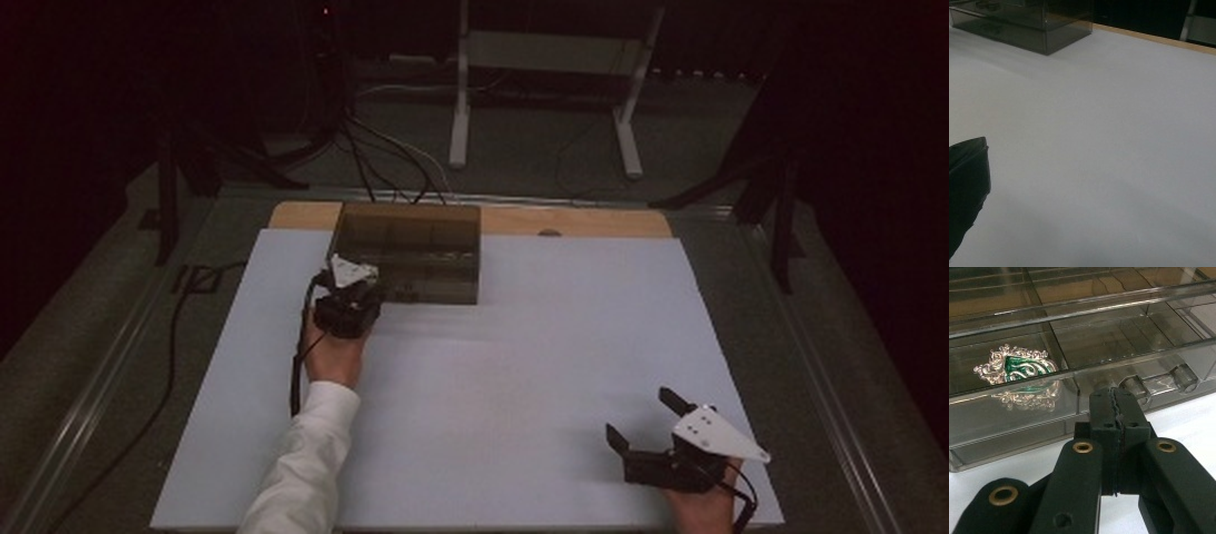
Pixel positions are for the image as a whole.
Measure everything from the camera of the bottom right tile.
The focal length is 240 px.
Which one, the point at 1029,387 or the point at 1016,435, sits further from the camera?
the point at 1016,435

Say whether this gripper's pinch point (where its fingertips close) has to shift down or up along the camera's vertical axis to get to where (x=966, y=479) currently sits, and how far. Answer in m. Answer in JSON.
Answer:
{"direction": "down", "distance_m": 0.047}

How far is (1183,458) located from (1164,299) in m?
0.075

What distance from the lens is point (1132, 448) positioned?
0.080m

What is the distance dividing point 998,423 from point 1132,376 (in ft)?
0.234

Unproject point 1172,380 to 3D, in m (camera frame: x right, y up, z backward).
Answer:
(0.056, 0.012, -0.150)

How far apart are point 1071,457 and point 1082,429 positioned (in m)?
0.021

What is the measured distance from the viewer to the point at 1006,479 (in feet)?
0.212

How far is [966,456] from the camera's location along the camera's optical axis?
0.530ft

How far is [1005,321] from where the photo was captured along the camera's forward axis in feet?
0.295

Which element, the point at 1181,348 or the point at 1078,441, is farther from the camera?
the point at 1181,348

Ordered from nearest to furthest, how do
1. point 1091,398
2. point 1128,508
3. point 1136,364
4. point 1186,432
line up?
1. point 1091,398
2. point 1136,364
3. point 1128,508
4. point 1186,432

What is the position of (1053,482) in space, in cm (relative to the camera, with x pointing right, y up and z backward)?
(-0.7, -2.0, -6.0)

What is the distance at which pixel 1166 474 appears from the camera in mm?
61

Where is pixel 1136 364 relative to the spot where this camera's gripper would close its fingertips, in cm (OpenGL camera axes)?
(1.5, 2.6, -0.7)

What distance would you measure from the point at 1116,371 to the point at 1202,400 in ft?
0.447

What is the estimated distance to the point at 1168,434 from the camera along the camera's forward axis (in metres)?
0.194

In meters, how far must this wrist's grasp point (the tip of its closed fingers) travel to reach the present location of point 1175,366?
0.061

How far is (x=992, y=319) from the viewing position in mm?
93

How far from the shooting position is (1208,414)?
0.206 metres

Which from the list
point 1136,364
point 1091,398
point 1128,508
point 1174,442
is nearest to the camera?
point 1174,442

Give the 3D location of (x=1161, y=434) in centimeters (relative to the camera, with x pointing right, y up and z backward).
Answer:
(6.4, -2.7, -19.4)

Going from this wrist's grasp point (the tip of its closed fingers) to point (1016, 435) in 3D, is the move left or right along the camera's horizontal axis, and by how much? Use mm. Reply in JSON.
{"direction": "left", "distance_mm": 56}

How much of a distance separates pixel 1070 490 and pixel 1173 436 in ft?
0.509

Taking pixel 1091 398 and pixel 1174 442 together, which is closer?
pixel 1174 442

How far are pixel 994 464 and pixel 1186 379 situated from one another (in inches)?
5.64

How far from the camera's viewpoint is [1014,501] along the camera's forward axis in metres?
0.058
